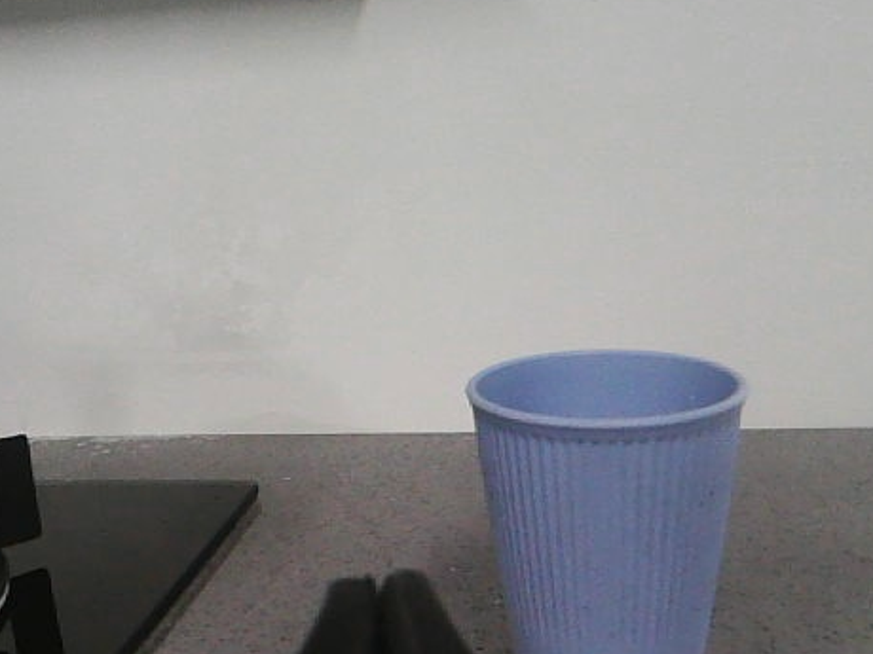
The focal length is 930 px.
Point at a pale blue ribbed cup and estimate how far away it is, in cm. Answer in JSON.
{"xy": [606, 533], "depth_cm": 25.6}
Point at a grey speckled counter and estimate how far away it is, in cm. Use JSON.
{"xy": [835, 582], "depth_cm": 37.3}
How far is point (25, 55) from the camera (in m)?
0.55
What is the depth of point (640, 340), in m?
0.54
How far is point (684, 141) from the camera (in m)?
0.51
